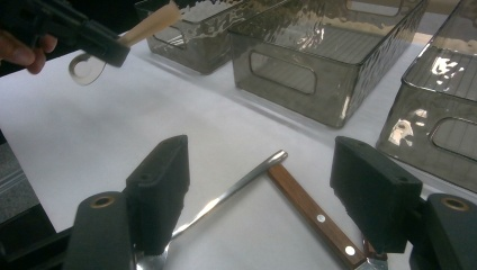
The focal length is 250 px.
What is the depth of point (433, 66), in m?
0.33
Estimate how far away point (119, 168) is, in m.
0.24
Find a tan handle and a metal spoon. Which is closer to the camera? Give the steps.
Tan handle: pixel (325, 227), depth ≈ 17.6 cm
Metal spoon: pixel (87, 65), depth ≈ 28.1 cm
Comparison: 17.6 < 28.1
Answer: tan handle
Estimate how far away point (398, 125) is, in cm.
20.3
